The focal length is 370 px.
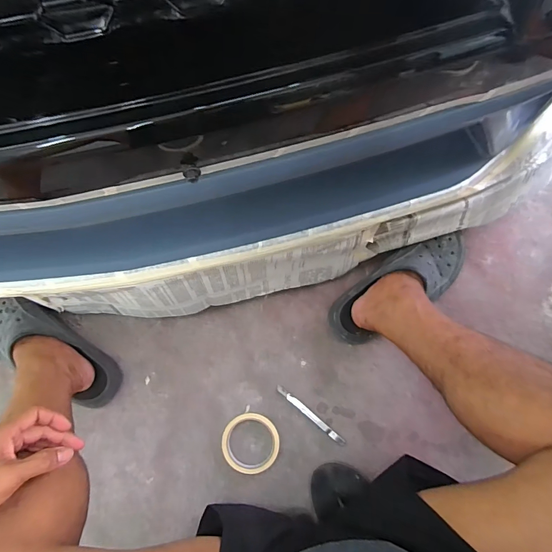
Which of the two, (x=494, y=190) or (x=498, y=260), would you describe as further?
(x=498, y=260)

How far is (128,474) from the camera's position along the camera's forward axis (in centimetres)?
59.6

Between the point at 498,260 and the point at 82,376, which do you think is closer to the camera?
the point at 82,376

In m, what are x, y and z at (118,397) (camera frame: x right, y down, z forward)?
(-0.284, 0.221, 0.638)

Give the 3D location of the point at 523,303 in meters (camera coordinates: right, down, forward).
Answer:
(0.471, 0.055, 0.716)

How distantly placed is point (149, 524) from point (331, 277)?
522 millimetres

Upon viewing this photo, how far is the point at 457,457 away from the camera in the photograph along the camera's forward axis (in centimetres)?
62.3

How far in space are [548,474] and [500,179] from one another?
0.42 meters

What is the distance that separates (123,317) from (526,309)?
2.497 feet

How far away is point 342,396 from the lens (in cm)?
64.8

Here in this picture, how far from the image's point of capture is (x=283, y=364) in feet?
2.17

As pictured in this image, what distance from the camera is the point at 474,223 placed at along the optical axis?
2.115ft

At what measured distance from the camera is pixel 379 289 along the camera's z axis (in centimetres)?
61.5

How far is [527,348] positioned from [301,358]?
1.406 ft

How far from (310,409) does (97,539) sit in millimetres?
410

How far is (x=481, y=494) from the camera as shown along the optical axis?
1.318 feet

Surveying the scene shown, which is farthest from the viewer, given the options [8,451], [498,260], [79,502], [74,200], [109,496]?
[498,260]

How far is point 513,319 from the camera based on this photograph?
2.304ft

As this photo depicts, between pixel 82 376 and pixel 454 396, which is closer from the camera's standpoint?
pixel 454 396

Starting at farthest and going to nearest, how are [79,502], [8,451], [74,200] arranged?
1. [79,502]
2. [8,451]
3. [74,200]

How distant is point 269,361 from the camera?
2.165 feet

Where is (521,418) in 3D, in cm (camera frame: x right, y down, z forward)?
(27.3, 16.0, 40.9)

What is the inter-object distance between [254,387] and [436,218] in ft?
1.35
